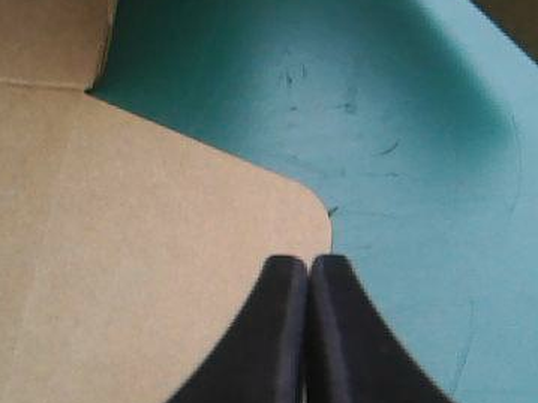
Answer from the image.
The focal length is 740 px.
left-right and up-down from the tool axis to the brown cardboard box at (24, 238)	left: 8.6 cm / down: 4.4 cm
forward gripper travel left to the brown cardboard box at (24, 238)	9.8 cm
